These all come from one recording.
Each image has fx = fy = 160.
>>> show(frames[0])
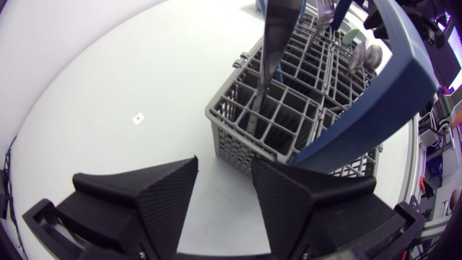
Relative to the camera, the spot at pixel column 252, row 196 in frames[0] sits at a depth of 189 mm.
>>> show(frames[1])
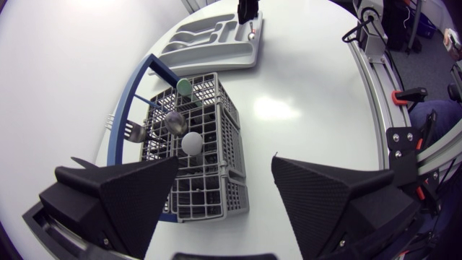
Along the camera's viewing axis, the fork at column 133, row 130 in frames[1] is 186 mm out.
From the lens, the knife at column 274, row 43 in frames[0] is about 79 mm away.
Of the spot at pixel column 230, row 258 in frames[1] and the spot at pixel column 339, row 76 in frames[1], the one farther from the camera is the spot at pixel column 339, row 76 in frames[1].
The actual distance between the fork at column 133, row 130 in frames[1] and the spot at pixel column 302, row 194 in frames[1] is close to 196 mm.
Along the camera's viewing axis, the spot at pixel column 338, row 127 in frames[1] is 251 mm out.
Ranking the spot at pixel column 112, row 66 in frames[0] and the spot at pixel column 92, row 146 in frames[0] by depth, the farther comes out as the spot at pixel column 112, row 66 in frames[0].
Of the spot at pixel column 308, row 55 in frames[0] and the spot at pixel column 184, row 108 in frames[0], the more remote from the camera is the spot at pixel column 184, row 108 in frames[0].
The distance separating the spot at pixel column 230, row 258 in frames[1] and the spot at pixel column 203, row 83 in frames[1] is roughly 312 mm.
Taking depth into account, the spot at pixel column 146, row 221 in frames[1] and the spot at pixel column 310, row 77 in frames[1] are 378 mm apart.
